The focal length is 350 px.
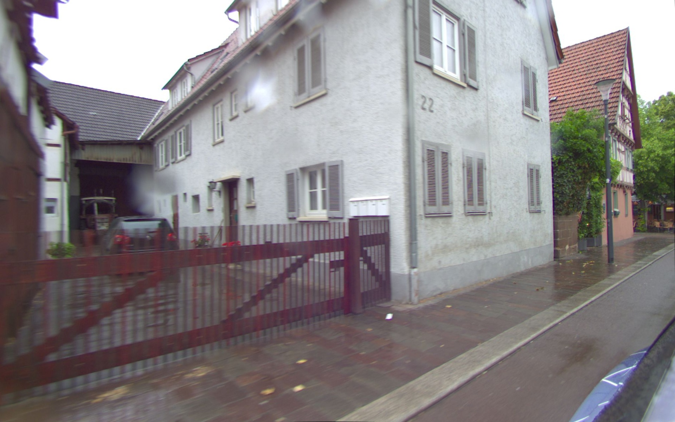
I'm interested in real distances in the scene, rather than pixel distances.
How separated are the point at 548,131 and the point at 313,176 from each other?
8.46 m

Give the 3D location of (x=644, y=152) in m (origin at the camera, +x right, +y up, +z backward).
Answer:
(22.57, 3.81, -25.24)

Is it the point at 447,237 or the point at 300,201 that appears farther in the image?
the point at 300,201

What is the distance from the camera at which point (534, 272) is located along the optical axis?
8674mm

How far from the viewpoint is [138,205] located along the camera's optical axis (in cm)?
2111

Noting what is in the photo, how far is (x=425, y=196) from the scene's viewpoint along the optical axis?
5.95 meters

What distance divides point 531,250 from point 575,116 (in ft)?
17.0

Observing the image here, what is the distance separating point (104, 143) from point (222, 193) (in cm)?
1021

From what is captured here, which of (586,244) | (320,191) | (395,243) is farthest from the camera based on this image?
(586,244)

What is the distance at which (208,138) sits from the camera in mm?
12364

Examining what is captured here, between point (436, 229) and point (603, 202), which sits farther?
point (603, 202)

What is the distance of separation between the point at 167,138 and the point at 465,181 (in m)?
14.3

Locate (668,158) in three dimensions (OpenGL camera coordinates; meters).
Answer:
(24.60, 3.45, -25.61)

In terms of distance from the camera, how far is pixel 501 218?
784 centimetres

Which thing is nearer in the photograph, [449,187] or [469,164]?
[449,187]

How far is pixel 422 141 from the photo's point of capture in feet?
19.4

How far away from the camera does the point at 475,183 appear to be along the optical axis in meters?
7.09

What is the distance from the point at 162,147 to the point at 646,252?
2045 cm

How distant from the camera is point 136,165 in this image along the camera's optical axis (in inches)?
841

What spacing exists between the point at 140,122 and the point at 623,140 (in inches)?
1151

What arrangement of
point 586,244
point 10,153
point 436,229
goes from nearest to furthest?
point 10,153 → point 436,229 → point 586,244

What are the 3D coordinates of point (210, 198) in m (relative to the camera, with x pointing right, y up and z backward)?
(-4.39, 0.30, -12.46)

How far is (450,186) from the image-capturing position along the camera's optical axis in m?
6.48
